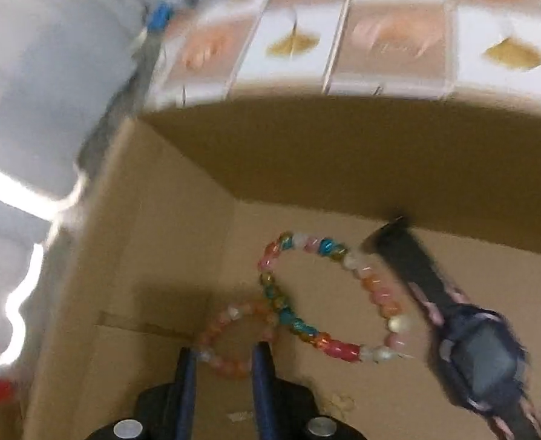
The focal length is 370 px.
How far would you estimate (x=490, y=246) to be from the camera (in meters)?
0.190

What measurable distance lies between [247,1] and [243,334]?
0.363m

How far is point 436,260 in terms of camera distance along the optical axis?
0.650ft

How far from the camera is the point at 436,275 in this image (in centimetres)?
19.0

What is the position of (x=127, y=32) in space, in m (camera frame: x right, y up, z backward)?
(-0.561, 0.806, -1.335)

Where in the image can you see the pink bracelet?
[234,343]

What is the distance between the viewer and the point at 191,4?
117.2 centimetres

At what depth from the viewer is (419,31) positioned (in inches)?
10.50

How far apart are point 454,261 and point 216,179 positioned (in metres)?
0.154

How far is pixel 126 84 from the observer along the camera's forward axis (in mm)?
1303

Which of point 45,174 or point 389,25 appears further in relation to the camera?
point 45,174

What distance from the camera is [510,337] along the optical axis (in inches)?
6.11

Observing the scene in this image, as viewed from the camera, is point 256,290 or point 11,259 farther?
point 11,259

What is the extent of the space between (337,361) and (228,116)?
0.146 meters

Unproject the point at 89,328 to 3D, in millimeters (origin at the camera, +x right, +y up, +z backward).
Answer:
(-88, -52, -161)

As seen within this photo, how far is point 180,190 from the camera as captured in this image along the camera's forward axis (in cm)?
21.1

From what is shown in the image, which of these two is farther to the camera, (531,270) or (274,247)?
(274,247)

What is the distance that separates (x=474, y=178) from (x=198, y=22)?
0.382m
